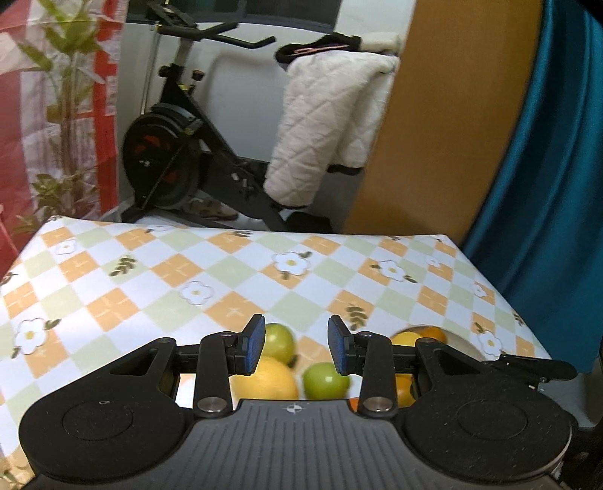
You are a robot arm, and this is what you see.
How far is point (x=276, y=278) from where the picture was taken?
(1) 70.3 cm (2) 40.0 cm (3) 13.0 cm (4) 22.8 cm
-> (2)
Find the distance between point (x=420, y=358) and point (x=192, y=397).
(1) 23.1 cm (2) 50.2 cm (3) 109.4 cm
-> (1)
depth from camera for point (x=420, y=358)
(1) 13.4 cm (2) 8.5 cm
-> (2)
